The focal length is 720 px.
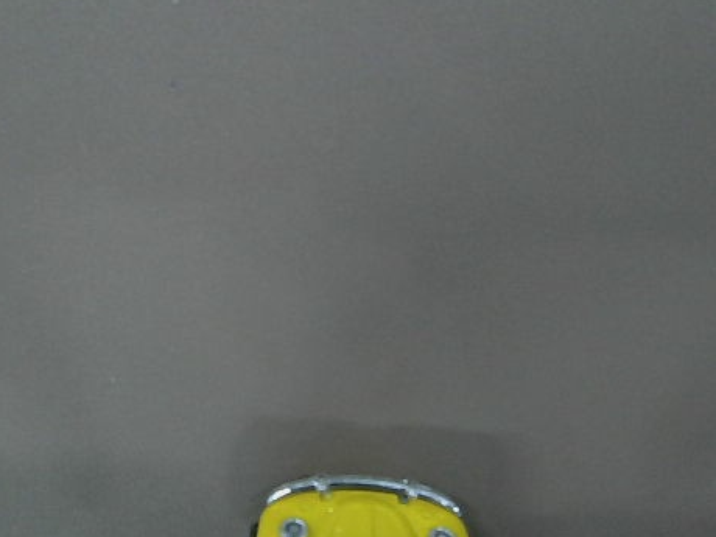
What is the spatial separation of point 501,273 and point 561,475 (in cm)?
5.2

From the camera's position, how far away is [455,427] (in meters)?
0.171

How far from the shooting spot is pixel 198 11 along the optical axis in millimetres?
152

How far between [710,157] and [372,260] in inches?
3.12

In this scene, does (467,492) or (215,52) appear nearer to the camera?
(215,52)

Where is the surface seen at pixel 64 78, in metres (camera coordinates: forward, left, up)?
(0.151, 0.062, 0.040)

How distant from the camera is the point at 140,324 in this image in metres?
0.160

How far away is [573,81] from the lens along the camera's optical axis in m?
0.163

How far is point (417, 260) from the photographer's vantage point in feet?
0.540

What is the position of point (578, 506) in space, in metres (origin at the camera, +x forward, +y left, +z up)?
(0.178, -0.054, -0.058)

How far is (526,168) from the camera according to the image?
0.539 feet

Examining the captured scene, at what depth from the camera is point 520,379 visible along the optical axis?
0.171m

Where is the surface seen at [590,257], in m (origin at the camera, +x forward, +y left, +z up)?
(0.169, -0.053, 0.002)

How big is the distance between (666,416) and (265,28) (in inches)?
5.08

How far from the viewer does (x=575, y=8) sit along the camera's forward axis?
16.1cm

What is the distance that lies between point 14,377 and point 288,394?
0.062m

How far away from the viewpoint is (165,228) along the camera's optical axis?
15.7cm

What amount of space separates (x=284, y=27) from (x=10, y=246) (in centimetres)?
7.6

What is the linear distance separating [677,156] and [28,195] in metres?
0.144
